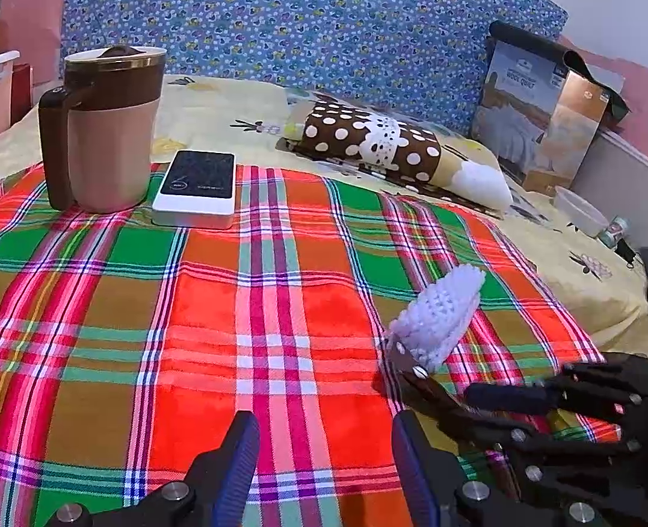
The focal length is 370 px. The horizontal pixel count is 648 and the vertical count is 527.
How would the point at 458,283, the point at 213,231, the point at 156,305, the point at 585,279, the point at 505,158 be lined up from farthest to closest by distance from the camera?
the point at 505,158 → the point at 585,279 → the point at 213,231 → the point at 458,283 → the point at 156,305

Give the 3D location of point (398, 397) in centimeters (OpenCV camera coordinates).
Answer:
(4.2, 7.5, 19.7)

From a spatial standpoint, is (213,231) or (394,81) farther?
(394,81)

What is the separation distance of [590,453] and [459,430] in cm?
7.2

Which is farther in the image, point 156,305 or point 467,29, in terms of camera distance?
point 467,29

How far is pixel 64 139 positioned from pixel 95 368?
0.161 m

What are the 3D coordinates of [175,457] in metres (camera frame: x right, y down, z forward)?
(-0.066, 0.082, 0.136)

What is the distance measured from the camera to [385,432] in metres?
0.176

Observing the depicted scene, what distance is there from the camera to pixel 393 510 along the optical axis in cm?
14.0

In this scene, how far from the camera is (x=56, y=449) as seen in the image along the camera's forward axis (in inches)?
4.68

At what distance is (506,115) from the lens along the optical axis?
1.203 meters

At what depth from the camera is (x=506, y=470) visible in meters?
0.169

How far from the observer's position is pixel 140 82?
9.20 inches

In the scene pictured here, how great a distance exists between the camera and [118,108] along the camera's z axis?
22.9cm

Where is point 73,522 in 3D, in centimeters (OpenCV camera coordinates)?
(-5.5, 5.2, 5.1)

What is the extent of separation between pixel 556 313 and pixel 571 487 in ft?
0.824

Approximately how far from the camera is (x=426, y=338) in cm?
20.3

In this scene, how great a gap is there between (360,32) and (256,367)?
133.6 cm

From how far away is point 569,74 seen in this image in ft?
2.924

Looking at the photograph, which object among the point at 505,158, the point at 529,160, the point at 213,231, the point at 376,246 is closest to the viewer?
the point at 213,231

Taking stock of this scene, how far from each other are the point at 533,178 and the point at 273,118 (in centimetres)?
90.7

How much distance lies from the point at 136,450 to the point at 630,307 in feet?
3.401

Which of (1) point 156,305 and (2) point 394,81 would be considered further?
(2) point 394,81
